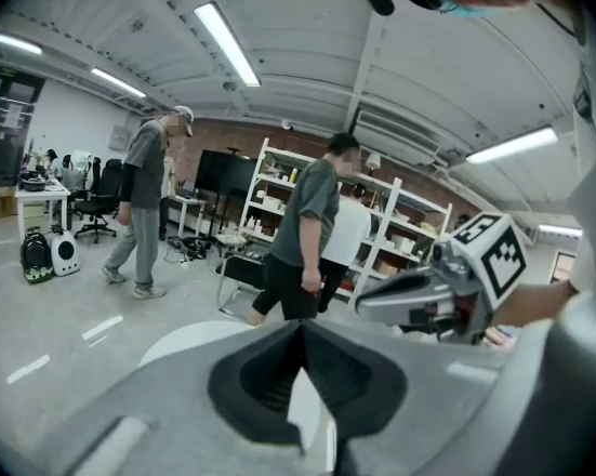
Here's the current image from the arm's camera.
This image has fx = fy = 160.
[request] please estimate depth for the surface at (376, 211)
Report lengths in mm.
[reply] 2055 millimeters
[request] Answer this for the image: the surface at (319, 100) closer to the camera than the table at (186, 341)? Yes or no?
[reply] no
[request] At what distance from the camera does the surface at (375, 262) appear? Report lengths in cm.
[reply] 232.3 centimeters
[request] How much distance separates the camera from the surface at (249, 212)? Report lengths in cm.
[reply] 240.0 centimeters
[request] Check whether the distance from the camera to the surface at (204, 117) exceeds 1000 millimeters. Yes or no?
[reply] yes
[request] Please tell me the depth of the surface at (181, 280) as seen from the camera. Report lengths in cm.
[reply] 150.6 centimeters
